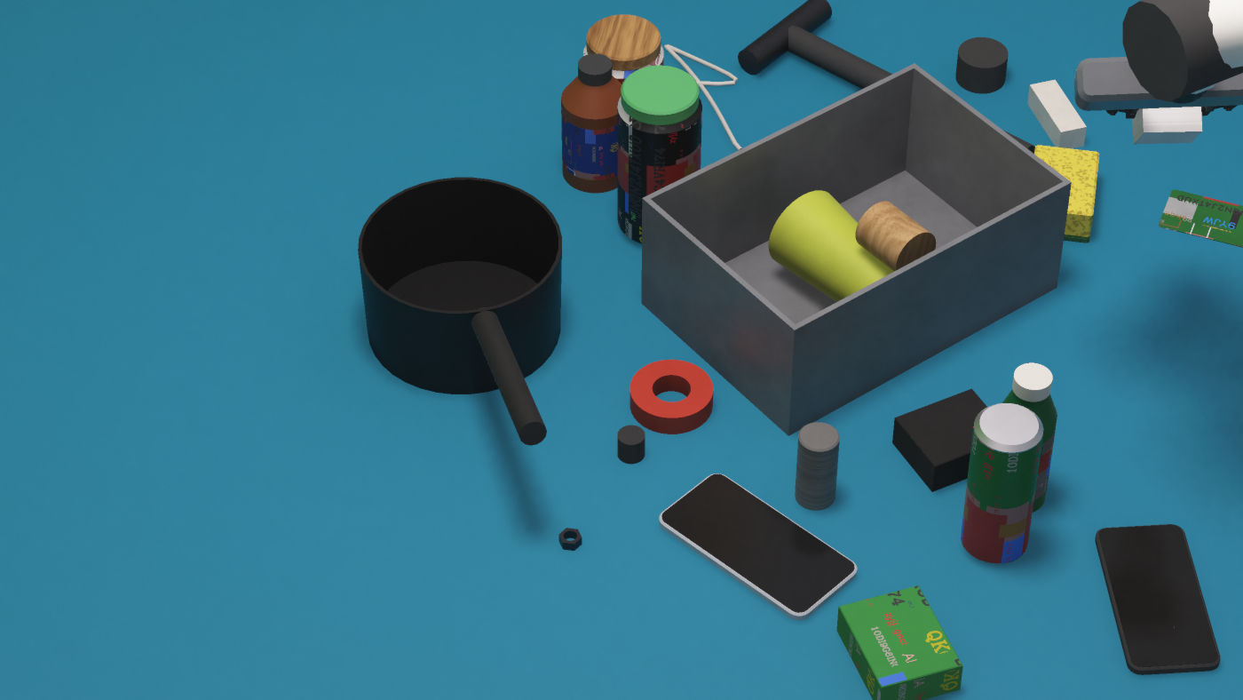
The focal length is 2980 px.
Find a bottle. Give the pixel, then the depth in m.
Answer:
[590, 126], 2.620 m

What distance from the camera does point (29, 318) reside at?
2.56m

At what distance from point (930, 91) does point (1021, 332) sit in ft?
0.76

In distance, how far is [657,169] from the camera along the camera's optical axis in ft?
8.37

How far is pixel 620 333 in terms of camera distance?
2.54 meters

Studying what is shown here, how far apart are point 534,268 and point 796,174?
0.795 ft

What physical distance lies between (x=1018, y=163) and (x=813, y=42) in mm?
322

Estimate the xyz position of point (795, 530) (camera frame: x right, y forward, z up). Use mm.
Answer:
(138, 2366, -143)

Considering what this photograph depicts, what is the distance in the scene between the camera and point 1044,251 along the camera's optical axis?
2.54 meters

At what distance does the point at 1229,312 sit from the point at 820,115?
0.39 m

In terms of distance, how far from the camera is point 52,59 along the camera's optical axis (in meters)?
2.81

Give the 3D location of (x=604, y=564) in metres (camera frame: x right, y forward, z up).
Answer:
(-0.014, 2.351, -0.169)

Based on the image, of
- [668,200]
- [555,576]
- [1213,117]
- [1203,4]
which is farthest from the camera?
[1213,117]

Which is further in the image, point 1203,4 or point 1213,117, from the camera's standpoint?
point 1213,117

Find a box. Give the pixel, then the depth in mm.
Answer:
[899, 647], 2251 mm

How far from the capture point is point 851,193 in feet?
8.73

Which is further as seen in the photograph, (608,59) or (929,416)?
(608,59)

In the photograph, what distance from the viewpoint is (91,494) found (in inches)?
94.72

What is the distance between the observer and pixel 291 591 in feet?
7.65
